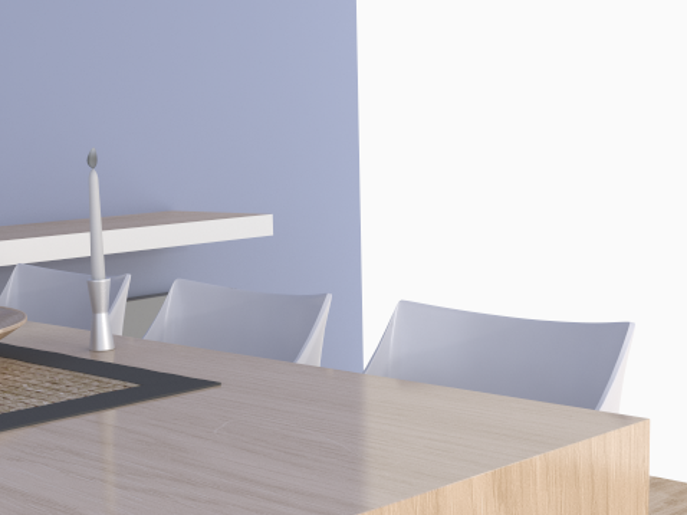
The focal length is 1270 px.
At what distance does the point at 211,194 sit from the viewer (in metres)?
4.15

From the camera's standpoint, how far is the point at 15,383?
6.15ft

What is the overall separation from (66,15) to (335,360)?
162 cm

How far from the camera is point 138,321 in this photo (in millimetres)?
3853

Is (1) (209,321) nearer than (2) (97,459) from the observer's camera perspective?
No

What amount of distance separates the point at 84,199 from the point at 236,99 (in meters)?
0.69

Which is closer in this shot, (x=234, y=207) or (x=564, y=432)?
(x=564, y=432)

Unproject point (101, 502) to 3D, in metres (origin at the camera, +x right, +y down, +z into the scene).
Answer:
(-0.24, 0.25, 1.26)

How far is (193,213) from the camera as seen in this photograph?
3.86 meters

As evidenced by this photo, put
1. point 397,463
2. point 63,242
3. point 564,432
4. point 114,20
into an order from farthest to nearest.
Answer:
point 114,20 → point 63,242 → point 564,432 → point 397,463

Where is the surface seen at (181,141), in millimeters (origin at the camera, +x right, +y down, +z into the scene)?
(-514, -368, 4049)

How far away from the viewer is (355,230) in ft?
15.3

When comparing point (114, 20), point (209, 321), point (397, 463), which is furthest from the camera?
point (114, 20)

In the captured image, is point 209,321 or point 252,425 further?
point 209,321

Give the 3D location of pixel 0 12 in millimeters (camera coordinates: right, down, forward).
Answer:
(-961, -690, 3541)

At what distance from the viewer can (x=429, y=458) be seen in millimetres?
1424

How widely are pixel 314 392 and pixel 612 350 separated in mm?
449

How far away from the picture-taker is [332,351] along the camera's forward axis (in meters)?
4.61

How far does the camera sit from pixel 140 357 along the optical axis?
209cm

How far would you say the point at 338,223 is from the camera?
15.1 feet

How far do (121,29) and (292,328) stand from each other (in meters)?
1.77

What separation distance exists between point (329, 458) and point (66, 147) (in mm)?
2496

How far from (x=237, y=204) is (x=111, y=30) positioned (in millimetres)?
741
